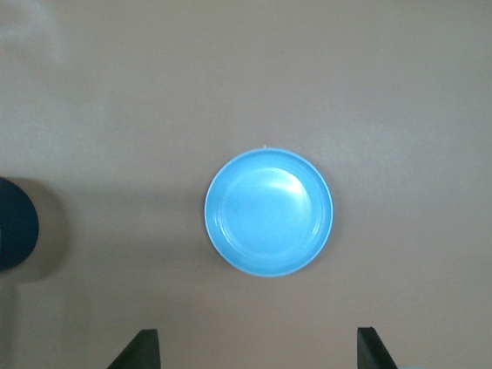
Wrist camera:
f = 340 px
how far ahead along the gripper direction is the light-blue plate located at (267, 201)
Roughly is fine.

37 cm

